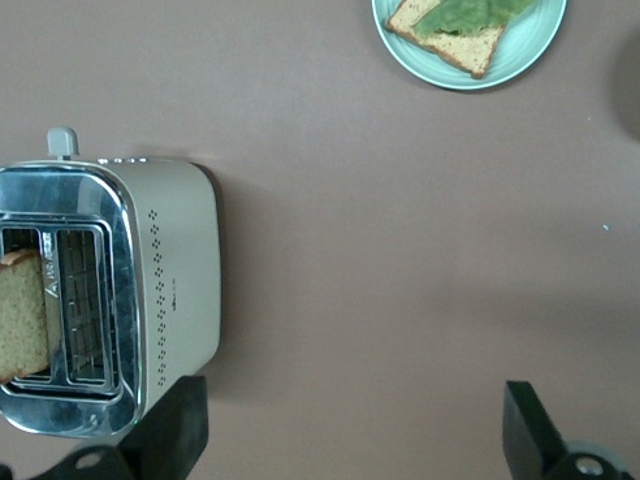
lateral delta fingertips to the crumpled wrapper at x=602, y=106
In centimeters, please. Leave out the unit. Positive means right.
Can't see any crumpled wrapper

At which pixel can you see the toaster, and how far away, in centimeters?
x=98, y=289, 43.5 cm

